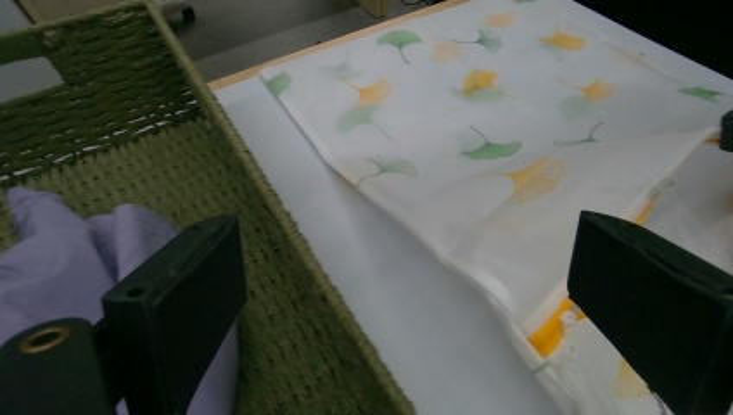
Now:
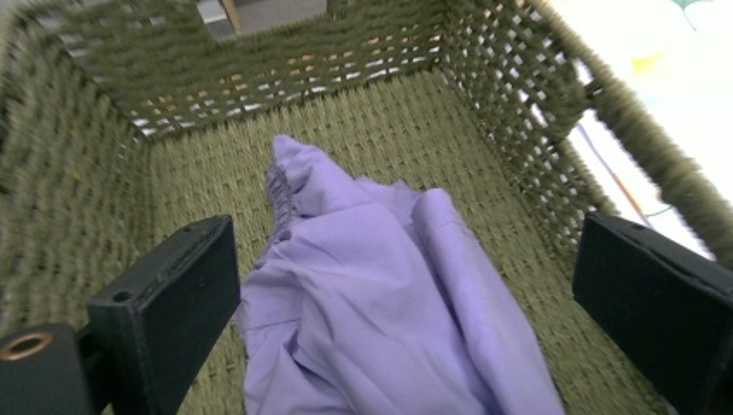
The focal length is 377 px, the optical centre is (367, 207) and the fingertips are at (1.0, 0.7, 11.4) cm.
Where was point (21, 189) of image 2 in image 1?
out of view
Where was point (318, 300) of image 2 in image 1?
out of view
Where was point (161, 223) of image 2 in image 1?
out of view
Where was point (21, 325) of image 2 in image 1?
out of view
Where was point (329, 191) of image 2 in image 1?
[37, 224]
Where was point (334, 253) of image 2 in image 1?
[21, 269]
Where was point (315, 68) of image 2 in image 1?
[76, 130]
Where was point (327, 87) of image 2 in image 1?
[98, 145]
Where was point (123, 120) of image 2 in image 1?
out of view
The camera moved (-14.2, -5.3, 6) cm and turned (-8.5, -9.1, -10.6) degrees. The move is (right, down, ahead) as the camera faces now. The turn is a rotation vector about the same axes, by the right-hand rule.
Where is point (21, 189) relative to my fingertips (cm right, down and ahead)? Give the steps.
Same point in image 1: out of view, so can't triangulate
Depth ≈ 16.2 cm
Right of the camera = (x - centre x) · depth / focal length = (21 - 367) · 16.2 / 377 = -14.9 cm
Down from the camera = (y - centre y) · depth / focal length = (189 - 207) · 16.2 / 377 = -0.8 cm
Offset = (right, down, depth) - fingertips = (-14.9, -0.8, 16.2) - (1.0, 0.7, 11.4) = (-15.9, -1.5, 4.8) cm
Would the fingertips close on that exact spot? no
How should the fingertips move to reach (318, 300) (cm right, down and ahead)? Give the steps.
Same point in image 1: out of view, so can't triangulate
Depth ≈ 16.1 cm
Right of the camera = (x - centre x) · depth / focal length = (318 - 367) · 16.1 / 377 = -2.1 cm
Down from the camera = (y - centre y) · depth / focal length = (300 - 207) · 16.1 / 377 = 4.0 cm
Offset = (right, down, depth) - fingertips = (-2.1, 4.0, 16.1) - (1.0, 0.7, 11.4) = (-3.1, 3.3, 4.7) cm
Would the fingertips close on that exact spot? no
